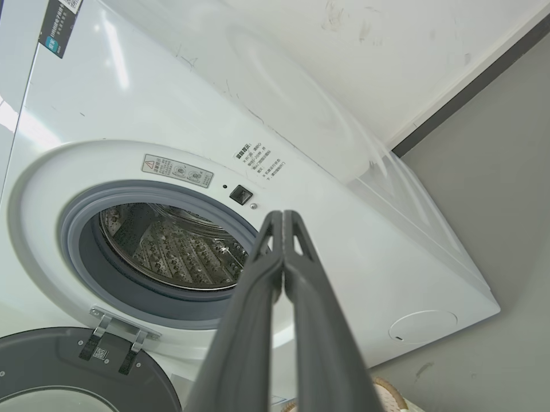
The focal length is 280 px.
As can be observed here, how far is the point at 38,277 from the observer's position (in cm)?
48.0

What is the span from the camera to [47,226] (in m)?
0.41

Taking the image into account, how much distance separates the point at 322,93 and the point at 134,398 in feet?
2.43

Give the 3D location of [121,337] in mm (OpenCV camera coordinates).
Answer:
(-301, 259, 551)

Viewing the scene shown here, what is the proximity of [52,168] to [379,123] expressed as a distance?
0.83 meters

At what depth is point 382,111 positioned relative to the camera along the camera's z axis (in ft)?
2.81

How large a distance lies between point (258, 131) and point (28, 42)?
0.22m

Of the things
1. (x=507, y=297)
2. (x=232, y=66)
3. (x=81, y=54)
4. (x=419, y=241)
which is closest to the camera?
(x=81, y=54)

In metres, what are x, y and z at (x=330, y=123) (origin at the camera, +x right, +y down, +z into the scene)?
(0.099, -0.149, 0.501)

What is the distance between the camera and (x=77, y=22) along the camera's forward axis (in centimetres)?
23.5

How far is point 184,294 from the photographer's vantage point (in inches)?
24.19

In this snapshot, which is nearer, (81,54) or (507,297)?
(81,54)

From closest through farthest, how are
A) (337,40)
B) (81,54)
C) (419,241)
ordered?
(81,54), (419,241), (337,40)

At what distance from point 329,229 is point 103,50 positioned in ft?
0.98

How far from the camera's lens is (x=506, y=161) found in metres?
0.61

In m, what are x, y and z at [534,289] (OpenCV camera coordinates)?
(0.429, 0.139, 0.444)

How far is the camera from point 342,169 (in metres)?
0.36

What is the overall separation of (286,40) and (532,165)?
0.66m

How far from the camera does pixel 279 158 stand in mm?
300

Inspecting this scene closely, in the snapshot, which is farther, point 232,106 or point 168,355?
point 168,355

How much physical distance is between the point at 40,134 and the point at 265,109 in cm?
24.7

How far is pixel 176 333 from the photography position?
577 millimetres

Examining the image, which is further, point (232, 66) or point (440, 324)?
point (440, 324)
